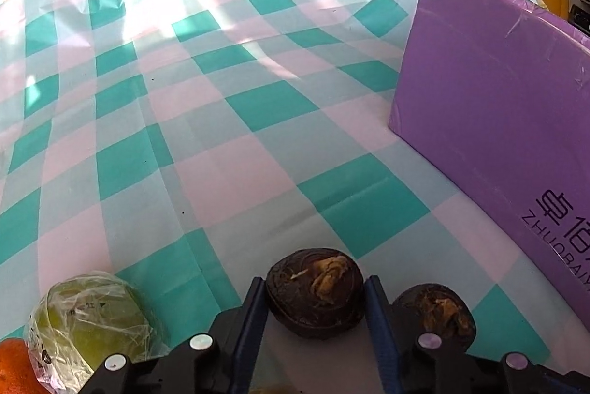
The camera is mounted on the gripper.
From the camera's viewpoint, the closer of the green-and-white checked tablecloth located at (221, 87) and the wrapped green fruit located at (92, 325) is the wrapped green fruit.
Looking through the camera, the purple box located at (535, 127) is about 10.8 cm away.
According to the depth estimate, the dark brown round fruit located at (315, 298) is 10.7 cm from the camera.
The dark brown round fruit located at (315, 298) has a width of 3.7 cm.
